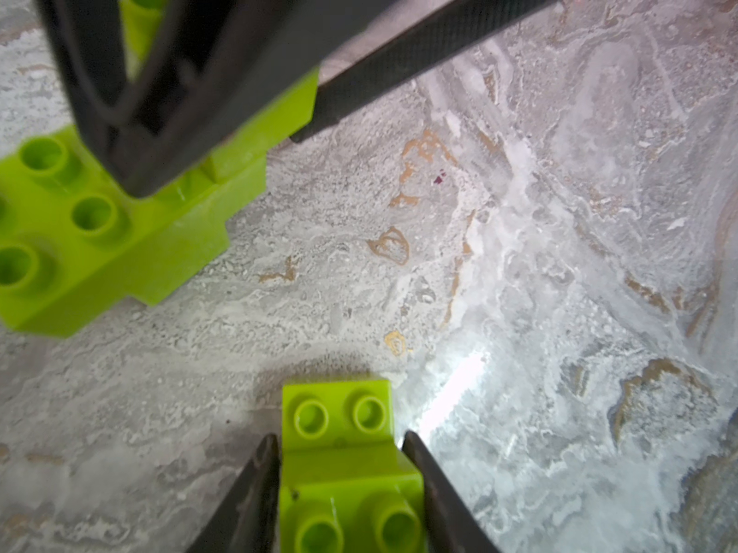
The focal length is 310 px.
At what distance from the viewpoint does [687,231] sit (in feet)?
0.52

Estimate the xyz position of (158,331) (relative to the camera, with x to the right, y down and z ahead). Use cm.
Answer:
(-7.0, 1.7, 9.7)

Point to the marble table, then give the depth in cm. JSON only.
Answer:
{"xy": [524, 286], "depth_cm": 13.3}

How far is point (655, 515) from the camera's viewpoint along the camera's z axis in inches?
5.08

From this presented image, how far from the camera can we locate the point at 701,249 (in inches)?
6.25

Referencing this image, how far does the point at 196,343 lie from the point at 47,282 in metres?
0.05

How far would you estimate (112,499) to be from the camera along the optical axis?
0.285 feet

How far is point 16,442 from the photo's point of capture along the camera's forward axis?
0.08 metres

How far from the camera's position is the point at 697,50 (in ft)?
0.61

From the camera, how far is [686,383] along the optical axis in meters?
0.14

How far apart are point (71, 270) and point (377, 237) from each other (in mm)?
91

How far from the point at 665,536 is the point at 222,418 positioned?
168 mm

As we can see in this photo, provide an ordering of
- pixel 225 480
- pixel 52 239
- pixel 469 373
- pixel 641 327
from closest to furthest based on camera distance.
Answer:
pixel 52 239
pixel 225 480
pixel 469 373
pixel 641 327

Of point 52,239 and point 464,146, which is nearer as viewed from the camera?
point 52,239

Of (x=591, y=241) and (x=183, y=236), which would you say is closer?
(x=183, y=236)

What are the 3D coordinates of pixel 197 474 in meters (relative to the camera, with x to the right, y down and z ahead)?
(-0.054, 0.058, 0.093)

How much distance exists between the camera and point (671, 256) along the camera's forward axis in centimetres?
15.4

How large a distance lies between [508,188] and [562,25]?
96 millimetres
